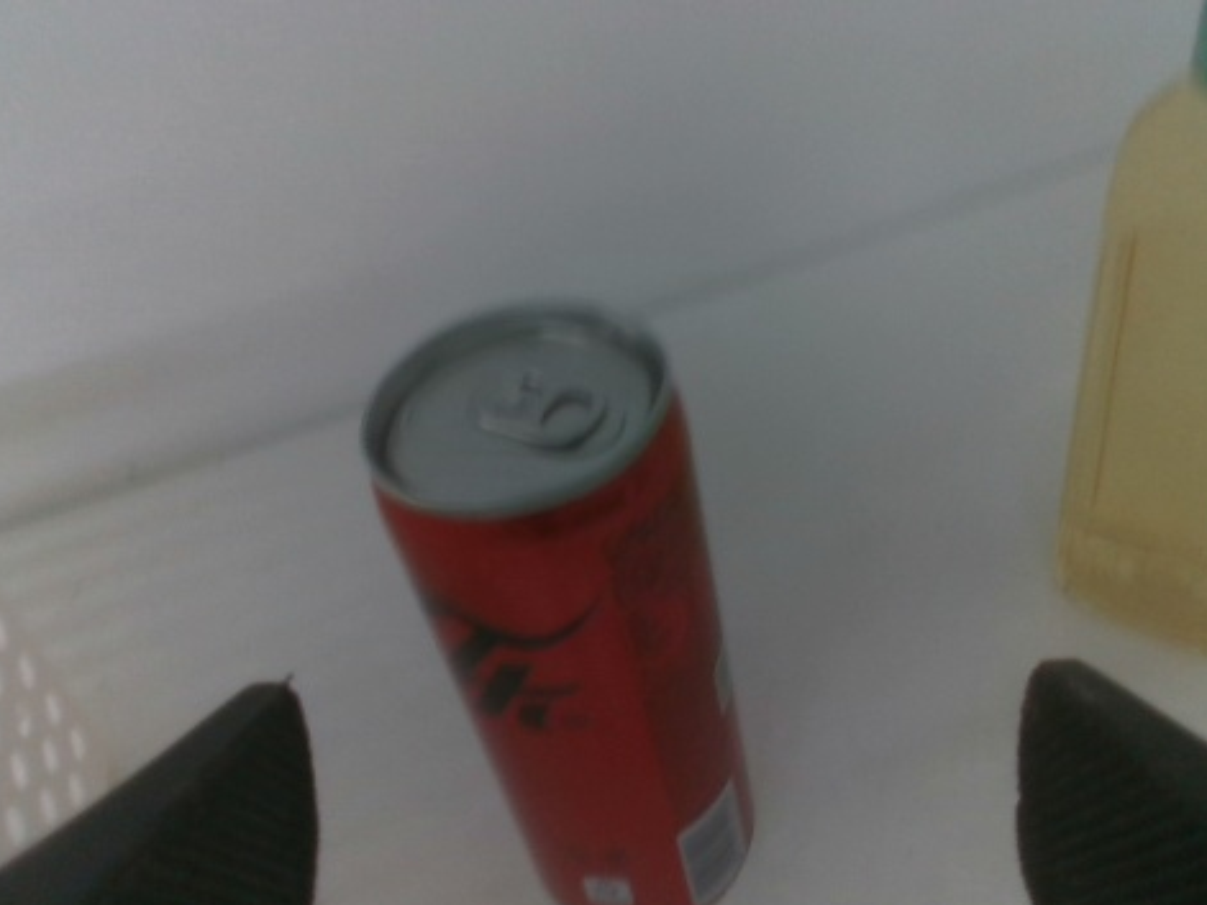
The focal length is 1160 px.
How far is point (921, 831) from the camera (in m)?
0.29
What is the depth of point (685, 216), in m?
0.45
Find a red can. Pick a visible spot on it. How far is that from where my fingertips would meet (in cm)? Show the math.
Where the fingertips would meet: at (663, 765), depth ≈ 11.9 cm
Red can: at (526, 431), depth ≈ 18.6 cm
Forward = object depth - fingertip depth = 18.6 - 11.9 = 6.7 cm
Right of the fingertips ≈ -2.0 cm
Down from the fingertips ≈ -3.6 cm
Distance = √(forward² + right² + down²) = √(6.7² + (-2.0)² + (-3.6)²) = 7.9 cm
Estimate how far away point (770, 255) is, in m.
0.47
